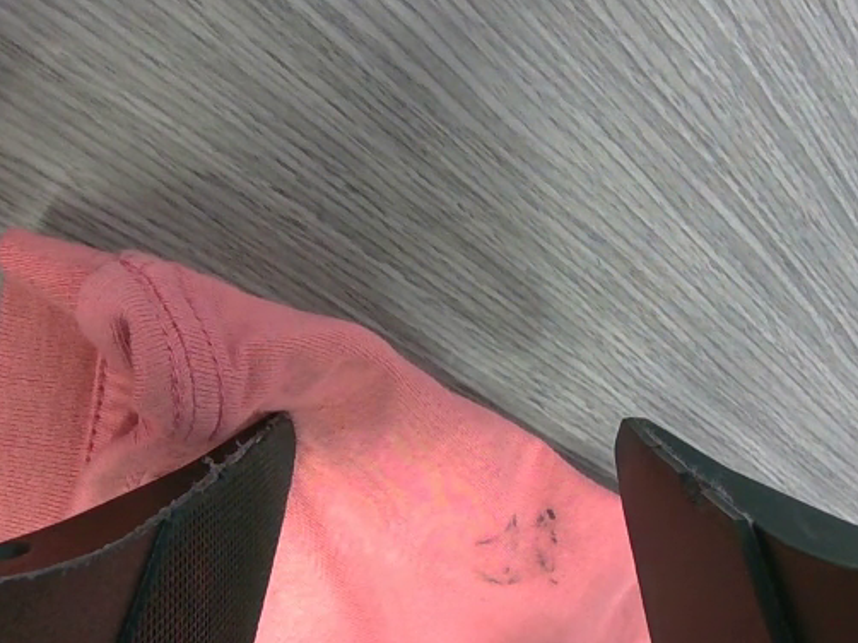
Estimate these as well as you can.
### How big is the sideways gap from the hand to the pink cloth near (455, 607), and which way? Answer in a sentence.
Centering the tool tip on the pink cloth near (455, 607) calls for a sideways translation of 2 millimetres left.

### For this image, determine the depth of the pink cloth near (455, 607). Answer in a sentence.
The picture puts the pink cloth near (455, 607) at a depth of 192 millimetres.

